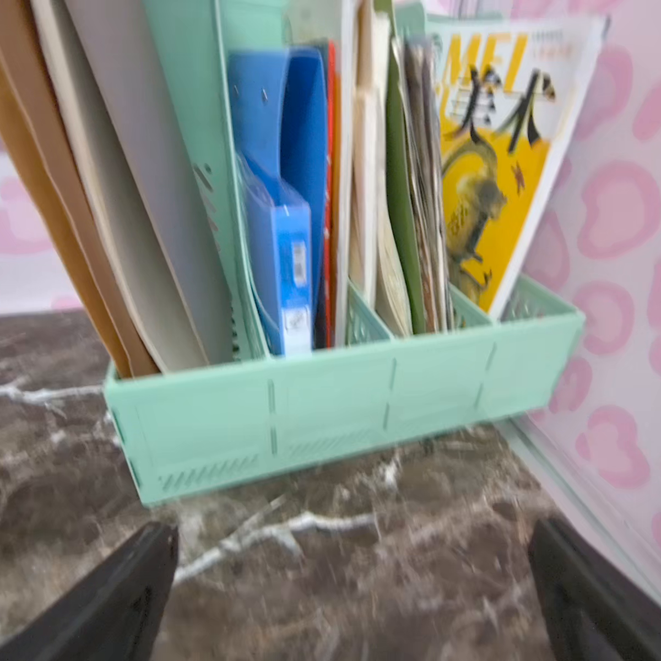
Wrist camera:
* **range to the mint green slotted file organizer at (x=337, y=401) from gripper tips (m):** 0.15
